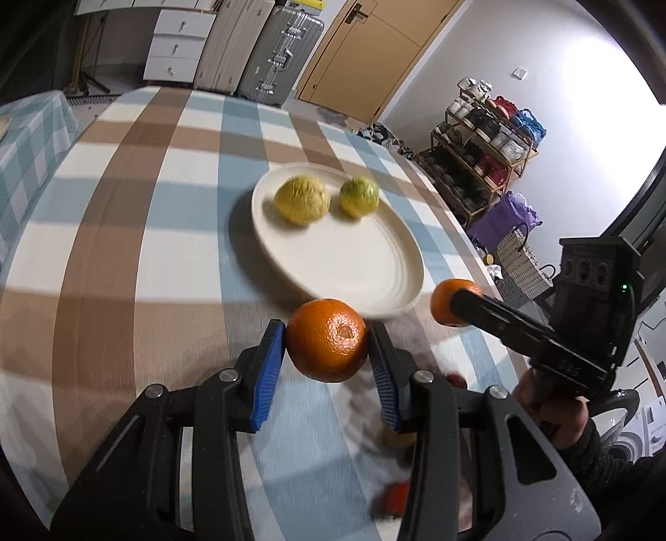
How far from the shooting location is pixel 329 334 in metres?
0.11

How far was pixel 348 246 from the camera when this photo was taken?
0.27 m

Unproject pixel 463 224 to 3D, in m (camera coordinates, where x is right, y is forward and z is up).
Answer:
(0.933, 1.560, 0.246)

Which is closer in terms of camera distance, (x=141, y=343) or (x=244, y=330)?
(x=141, y=343)

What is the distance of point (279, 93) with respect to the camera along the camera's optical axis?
1425 millimetres

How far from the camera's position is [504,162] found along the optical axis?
1.23 meters

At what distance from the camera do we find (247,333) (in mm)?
169

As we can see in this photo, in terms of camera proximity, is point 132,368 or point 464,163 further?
point 464,163

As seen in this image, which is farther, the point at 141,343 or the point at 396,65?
the point at 396,65

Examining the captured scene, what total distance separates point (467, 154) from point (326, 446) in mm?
1824

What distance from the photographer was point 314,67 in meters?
1.75

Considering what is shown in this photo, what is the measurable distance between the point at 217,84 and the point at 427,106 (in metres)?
1.81

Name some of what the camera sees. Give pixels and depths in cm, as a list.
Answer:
- shoe rack [483,146]: 138.5 cm
- checked worktop [124,233]: 15.9 cm
- wooden door [375,54]: 175.3 cm

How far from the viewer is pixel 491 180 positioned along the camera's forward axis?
51.64 inches

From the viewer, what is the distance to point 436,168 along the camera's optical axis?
63.81 inches

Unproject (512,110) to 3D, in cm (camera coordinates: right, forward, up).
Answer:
(120.8, 111.7, 98.0)

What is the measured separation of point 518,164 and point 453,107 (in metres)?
0.60

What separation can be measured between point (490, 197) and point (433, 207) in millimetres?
1228
